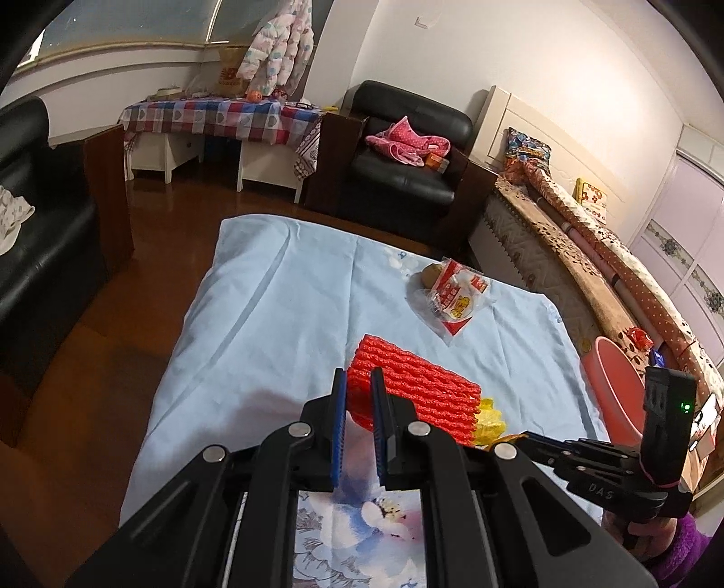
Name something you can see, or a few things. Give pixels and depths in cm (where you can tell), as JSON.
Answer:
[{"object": "pink bin", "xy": [610, 389]}, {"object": "blue tablecloth", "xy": [281, 326], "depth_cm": 24.8}, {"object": "checked-cloth table", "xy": [204, 116], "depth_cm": 104.6}, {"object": "red foam fruit net", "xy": [420, 394]}, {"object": "bed", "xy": [588, 253], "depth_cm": 88.0}]

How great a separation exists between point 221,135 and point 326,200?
2.284 ft

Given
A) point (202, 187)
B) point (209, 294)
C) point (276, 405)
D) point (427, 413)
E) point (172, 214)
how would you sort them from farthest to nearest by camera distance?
point (202, 187), point (172, 214), point (209, 294), point (276, 405), point (427, 413)

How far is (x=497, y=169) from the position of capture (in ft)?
5.33

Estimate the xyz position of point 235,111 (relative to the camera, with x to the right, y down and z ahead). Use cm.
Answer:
(-62.8, -98.3, 104.5)

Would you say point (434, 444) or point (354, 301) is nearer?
point (434, 444)

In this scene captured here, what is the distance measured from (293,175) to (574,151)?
2.12 m

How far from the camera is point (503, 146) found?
1.55 metres

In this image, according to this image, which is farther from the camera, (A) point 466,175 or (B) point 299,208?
(B) point 299,208

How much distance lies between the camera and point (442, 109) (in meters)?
1.45

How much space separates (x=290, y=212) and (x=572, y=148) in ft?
7.10

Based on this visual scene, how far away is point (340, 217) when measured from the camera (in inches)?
57.03

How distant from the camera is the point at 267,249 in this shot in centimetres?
30.7

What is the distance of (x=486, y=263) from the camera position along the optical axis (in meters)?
1.28

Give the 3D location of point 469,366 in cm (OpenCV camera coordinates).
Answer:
(11.9, 6.4, 28.4)

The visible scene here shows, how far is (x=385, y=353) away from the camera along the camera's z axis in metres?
0.15

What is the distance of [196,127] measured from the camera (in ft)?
3.56

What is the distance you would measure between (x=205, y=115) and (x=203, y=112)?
2.1cm
